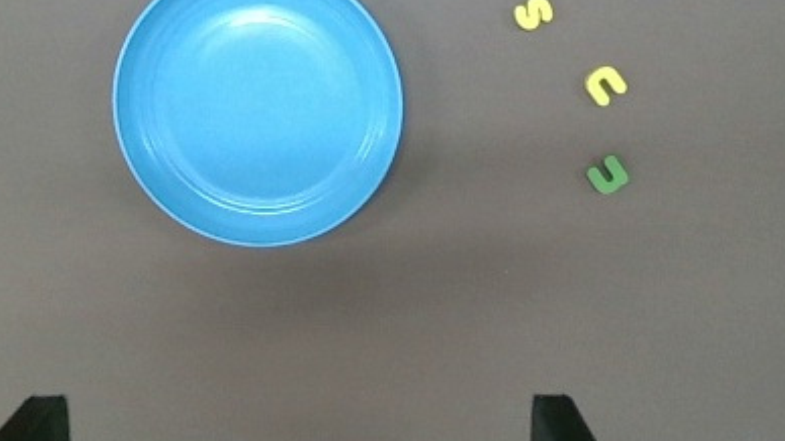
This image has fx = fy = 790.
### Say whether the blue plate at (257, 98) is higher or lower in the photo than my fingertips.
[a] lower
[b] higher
b

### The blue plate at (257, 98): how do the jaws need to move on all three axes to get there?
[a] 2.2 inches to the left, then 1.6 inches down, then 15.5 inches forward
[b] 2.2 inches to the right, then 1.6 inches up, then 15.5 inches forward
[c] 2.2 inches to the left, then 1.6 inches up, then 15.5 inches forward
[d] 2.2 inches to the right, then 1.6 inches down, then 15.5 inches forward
c

